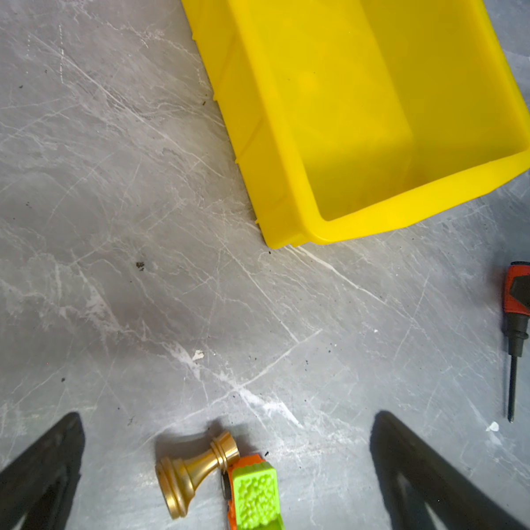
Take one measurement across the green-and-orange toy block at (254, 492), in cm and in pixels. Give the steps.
Real size ≈ 2.8 cm
Edge pixels: (229, 494), (278, 491)
Size in pixels = √((278 − 229)² + (494 − 491)²) = 49 px
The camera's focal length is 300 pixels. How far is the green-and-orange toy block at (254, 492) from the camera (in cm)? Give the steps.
Distance from the camera = focal length × real size ÷ size in pixels = 300 × 2.8 ÷ 49 = 17.1 cm
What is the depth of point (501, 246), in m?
0.270
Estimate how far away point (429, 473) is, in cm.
7.1
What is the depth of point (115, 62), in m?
0.207
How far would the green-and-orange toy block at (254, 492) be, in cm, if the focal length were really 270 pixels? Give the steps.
Distance from the camera = focal length × real size ÷ size in pixels = 270 × 2.8 ÷ 49 = 15.4 cm
